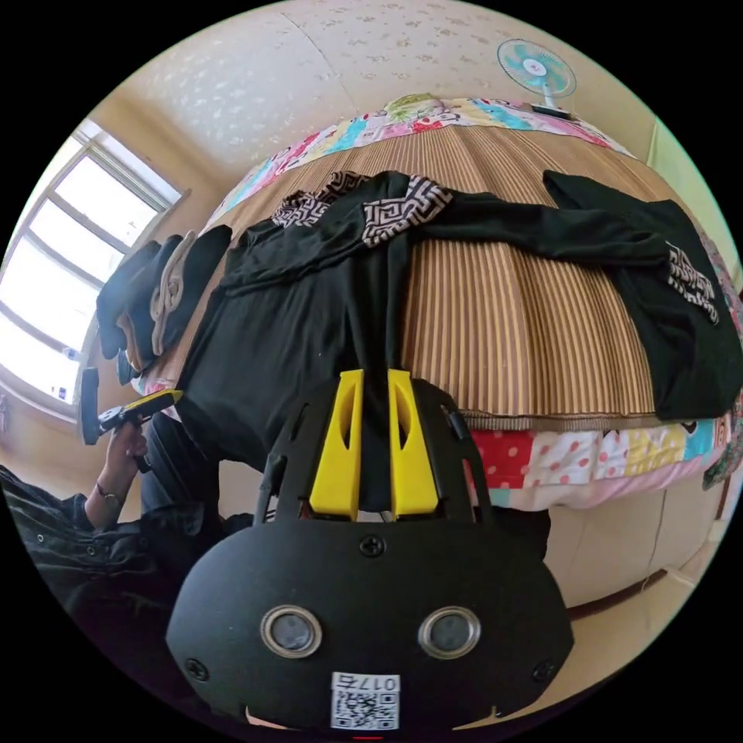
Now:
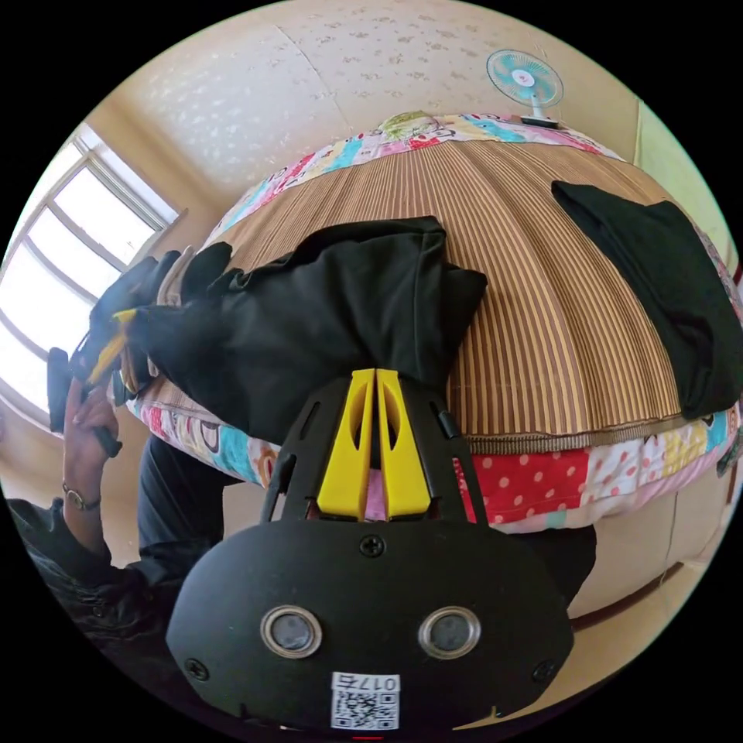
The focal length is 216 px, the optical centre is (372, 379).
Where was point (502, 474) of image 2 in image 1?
hidden
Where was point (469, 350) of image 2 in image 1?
[443, 333]
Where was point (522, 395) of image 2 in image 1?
[488, 377]
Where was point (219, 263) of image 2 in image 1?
[219, 246]
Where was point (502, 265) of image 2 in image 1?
[484, 253]
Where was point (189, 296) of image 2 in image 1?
[191, 278]
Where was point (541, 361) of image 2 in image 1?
[510, 346]
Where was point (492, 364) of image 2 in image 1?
[462, 347]
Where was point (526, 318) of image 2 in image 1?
[501, 304]
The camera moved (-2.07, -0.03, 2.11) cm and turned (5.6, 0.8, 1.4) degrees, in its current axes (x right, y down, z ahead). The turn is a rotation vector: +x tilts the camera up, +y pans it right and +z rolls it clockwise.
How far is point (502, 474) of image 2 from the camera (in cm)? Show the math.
Match in image 1: hidden, so can't triangulate
Estimated depth ≈ 12.8 cm
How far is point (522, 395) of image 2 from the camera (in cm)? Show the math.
Match in image 1: (488, 377)
Lens distortion: too large to triangulate
Estimated depth ≈ 13.7 cm
